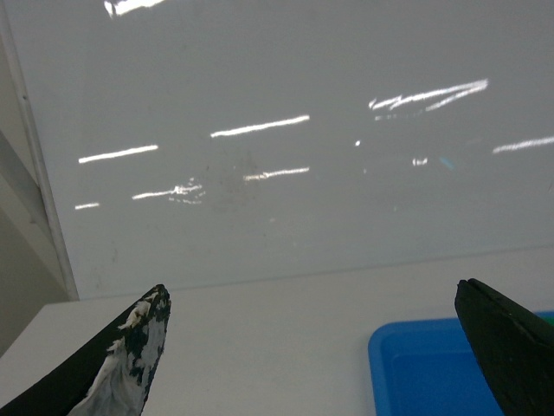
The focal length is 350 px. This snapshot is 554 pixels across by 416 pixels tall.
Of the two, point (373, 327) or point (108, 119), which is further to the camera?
point (108, 119)

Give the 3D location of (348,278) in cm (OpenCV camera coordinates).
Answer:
(9.8, 9.6, 52.3)

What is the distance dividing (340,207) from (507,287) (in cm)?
24.7

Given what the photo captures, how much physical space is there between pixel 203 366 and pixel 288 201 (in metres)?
0.263

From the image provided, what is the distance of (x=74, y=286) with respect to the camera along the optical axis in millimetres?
625

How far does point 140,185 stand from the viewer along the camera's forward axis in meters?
0.574

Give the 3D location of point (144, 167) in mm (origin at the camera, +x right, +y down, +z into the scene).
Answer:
(-226, -77, 567)

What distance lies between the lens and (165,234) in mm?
584

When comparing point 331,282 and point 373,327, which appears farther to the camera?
point 331,282

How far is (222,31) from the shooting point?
50.7cm

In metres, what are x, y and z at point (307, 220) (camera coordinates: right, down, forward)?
(0.039, 0.009, 0.547)

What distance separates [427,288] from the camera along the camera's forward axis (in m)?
0.475

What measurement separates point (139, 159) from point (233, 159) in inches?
6.16

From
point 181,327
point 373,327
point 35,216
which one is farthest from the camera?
point 35,216

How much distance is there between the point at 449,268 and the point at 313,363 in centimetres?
24.2

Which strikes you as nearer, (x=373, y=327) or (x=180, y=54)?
(x=373, y=327)

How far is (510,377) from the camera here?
0.257 ft

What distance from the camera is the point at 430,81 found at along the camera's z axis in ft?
1.599

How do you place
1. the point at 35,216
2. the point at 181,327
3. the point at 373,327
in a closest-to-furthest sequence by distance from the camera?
the point at 373,327, the point at 181,327, the point at 35,216

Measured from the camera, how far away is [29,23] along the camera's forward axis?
54.1 cm

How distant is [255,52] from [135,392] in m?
0.511

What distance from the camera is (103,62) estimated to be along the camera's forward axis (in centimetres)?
54.0

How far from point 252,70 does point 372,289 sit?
1.198ft
